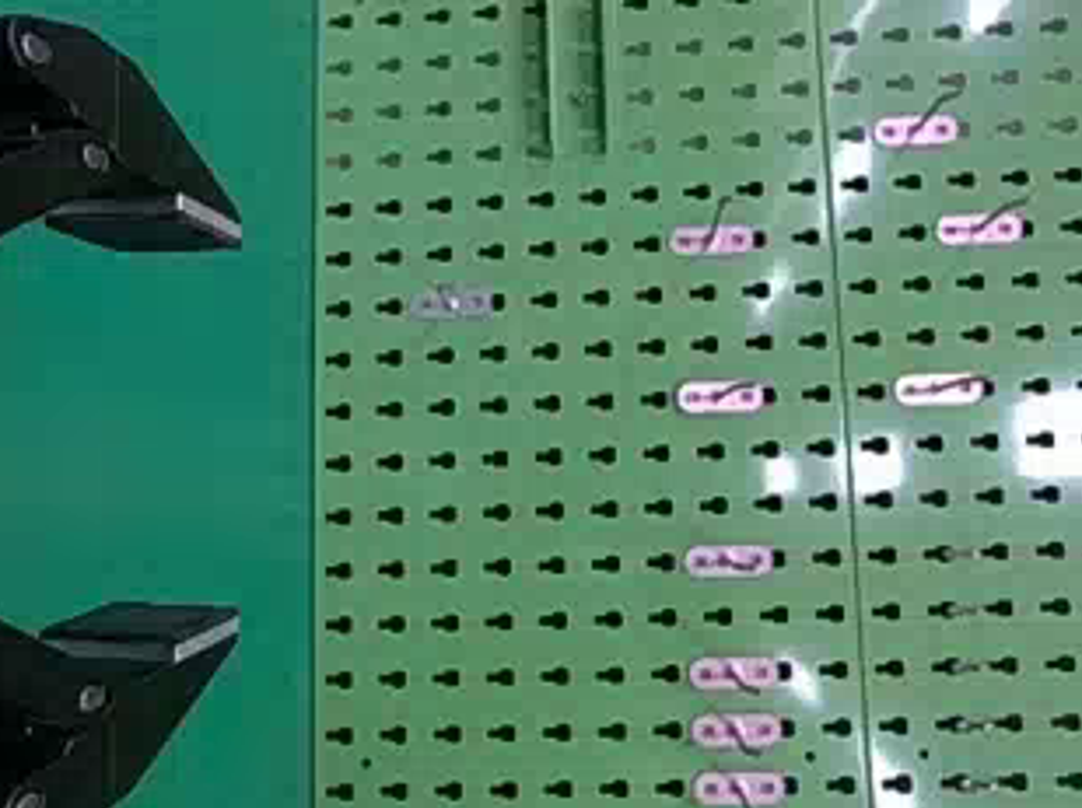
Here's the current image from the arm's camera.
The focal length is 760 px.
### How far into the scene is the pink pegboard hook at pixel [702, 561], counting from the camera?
Around 69.5cm.

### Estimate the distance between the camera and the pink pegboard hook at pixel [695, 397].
70.9cm or so.

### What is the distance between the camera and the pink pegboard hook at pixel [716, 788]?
It's about 66.9cm away.

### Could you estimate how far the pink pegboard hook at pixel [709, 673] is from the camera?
I'd estimate 68.0cm.

